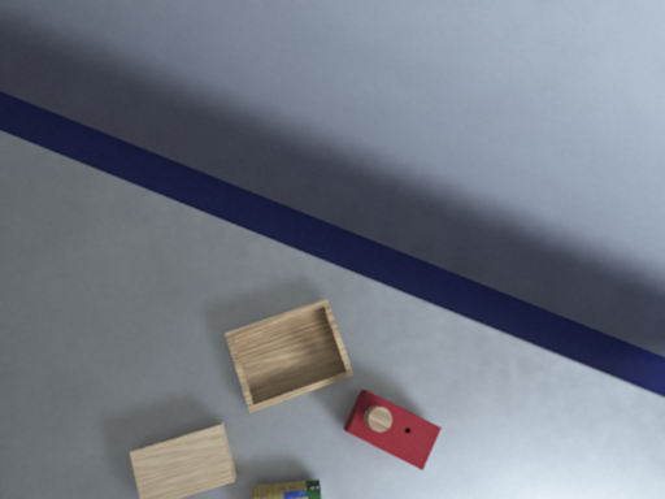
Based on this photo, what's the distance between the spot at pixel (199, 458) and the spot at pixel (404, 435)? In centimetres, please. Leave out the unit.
14.8
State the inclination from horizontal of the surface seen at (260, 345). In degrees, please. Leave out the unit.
0
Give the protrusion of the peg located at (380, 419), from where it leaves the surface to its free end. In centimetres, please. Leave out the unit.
2.5
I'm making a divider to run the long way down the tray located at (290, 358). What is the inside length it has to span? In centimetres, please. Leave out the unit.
7.3
